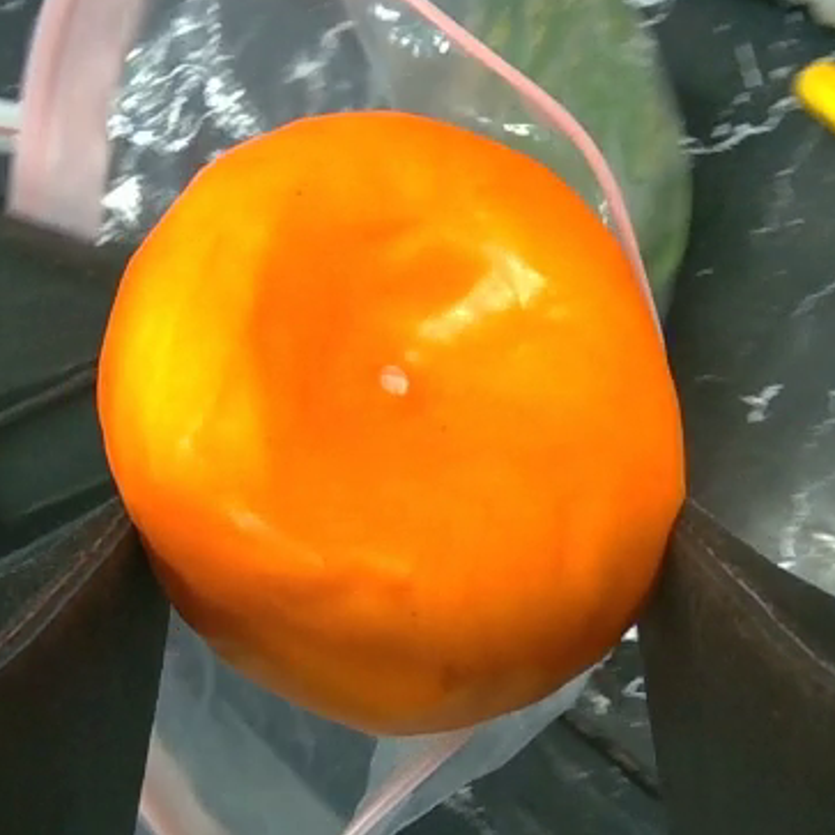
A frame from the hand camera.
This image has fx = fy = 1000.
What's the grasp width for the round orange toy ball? 68 millimeters.
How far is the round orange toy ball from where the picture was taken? 118 millimeters.
